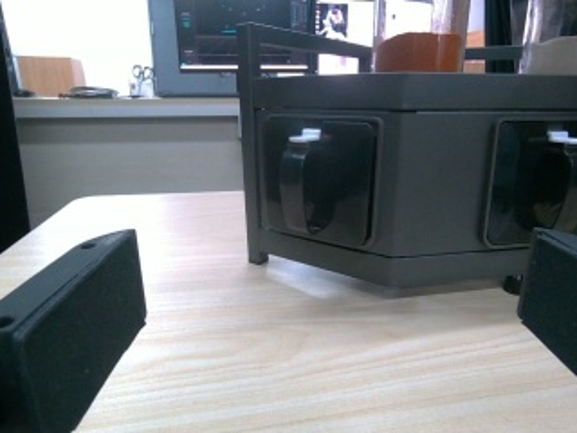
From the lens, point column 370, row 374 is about 158 mm away.
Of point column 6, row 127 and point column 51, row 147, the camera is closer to point column 6, row 127.
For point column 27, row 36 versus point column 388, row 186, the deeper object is point column 27, row 36.
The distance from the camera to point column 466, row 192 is 204 mm.
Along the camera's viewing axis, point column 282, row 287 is 233 mm out.
